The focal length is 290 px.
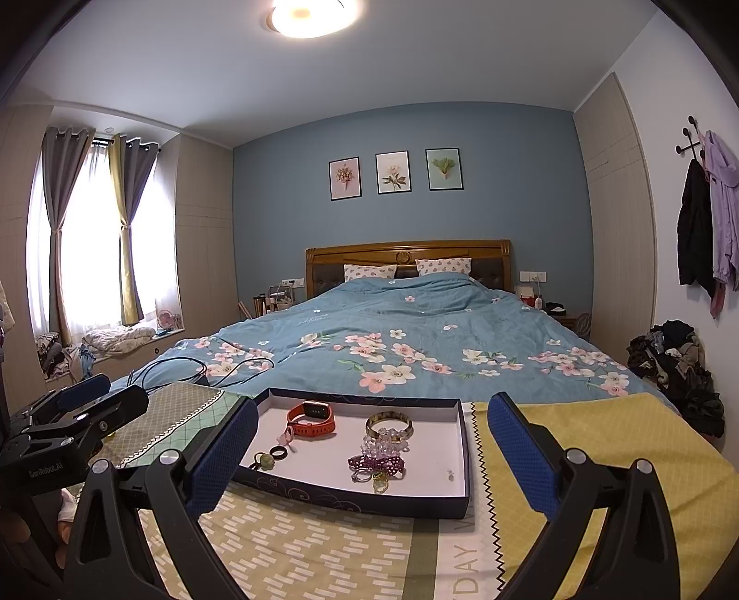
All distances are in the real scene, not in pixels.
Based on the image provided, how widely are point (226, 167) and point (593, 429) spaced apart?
11.429ft

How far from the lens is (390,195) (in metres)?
2.32

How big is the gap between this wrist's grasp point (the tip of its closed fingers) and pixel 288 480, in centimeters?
17.0

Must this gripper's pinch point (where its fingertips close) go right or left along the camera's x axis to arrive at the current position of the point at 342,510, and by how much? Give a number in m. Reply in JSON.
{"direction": "left", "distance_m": 0.028}

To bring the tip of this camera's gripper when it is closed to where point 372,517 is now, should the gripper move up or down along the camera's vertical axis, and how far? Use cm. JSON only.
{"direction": "down", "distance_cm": 14.5}

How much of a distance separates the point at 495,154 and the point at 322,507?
265.8 cm

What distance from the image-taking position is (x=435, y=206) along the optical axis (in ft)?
7.36

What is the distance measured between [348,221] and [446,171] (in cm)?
99.3

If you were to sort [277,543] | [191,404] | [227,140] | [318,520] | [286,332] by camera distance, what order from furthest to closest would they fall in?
[227,140], [286,332], [191,404], [318,520], [277,543]

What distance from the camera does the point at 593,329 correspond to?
202.5 cm

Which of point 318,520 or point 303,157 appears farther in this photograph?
point 303,157

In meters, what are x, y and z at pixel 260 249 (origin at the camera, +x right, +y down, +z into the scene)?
(-1.160, -0.740, 2.751)

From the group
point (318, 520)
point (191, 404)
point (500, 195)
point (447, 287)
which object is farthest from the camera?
point (500, 195)

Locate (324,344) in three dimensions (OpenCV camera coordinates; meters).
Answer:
(-0.148, 0.076, 0.882)

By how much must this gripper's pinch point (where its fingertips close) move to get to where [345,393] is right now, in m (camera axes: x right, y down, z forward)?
(-0.058, 0.128, 0.483)

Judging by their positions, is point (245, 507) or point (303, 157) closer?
point (245, 507)

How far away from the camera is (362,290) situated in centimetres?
208.2

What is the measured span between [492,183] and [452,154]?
428 mm

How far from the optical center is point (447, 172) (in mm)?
2148

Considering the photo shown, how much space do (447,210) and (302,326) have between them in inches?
65.86

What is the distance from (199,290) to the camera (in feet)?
7.79

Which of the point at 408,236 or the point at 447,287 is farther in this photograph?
the point at 408,236

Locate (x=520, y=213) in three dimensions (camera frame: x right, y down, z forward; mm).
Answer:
(1273, -908, 2064)

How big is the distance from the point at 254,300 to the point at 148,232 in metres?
1.31

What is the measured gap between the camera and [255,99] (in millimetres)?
1694

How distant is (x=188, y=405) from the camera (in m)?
0.42

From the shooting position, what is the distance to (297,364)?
0.73m
